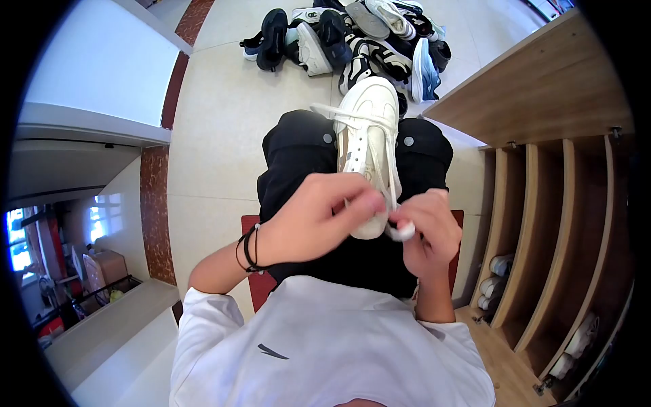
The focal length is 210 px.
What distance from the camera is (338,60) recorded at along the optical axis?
61.8 cm

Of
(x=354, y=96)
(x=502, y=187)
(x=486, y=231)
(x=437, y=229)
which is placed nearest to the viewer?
(x=437, y=229)

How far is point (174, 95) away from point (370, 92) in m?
1.05

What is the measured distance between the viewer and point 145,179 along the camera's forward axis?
84.6 cm

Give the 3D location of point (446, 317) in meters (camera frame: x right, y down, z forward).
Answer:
(0.226, 0.213, 0.302)

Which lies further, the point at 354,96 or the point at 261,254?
the point at 354,96

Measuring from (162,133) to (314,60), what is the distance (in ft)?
2.63

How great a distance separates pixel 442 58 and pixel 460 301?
1.20 meters

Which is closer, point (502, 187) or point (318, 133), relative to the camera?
point (318, 133)

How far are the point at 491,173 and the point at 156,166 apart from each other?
1.72 metres

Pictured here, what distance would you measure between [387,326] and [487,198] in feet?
2.93

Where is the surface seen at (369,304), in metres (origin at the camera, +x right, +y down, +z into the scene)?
(0.081, 0.188, 0.354)

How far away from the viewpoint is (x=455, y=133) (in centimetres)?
78.5

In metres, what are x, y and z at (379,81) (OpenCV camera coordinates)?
(0.076, -0.175, 0.255)

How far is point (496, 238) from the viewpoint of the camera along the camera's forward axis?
0.66 metres

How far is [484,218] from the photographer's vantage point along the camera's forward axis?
79.9 centimetres

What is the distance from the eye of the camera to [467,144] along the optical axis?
0.78 m

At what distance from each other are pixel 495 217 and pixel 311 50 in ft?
3.23

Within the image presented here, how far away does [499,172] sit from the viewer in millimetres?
633

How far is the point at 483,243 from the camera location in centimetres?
81.2

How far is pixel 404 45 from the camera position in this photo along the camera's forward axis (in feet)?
2.18

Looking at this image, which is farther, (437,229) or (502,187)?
(502,187)

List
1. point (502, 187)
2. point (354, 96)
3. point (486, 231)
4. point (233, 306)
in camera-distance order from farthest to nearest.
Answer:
point (486, 231), point (502, 187), point (233, 306), point (354, 96)
